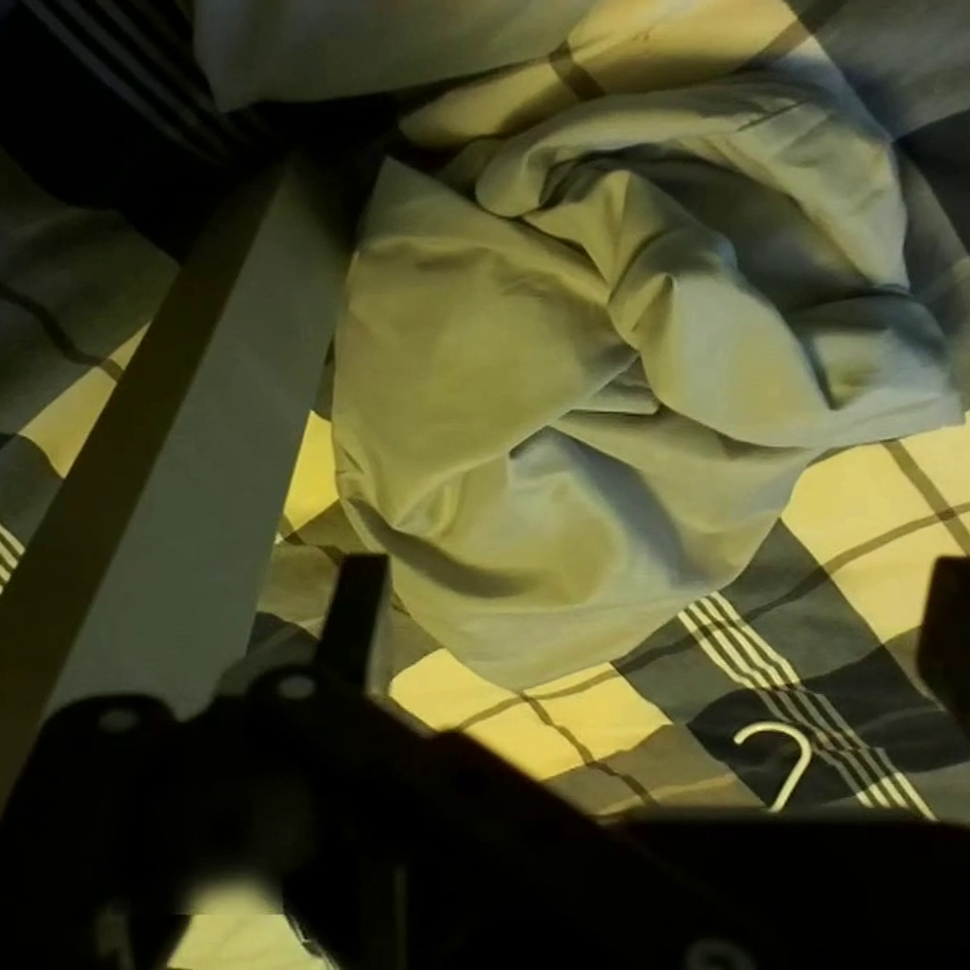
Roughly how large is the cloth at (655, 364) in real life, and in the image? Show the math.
Real size ≈ 27.5 cm
Opposite edges: (338, 461), (904, 290)
Size in pixels = √((904 − 338)² + (461 − 290)²) = 591 px
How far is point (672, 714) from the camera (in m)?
0.69
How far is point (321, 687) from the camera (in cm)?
11.5
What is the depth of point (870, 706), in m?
0.67
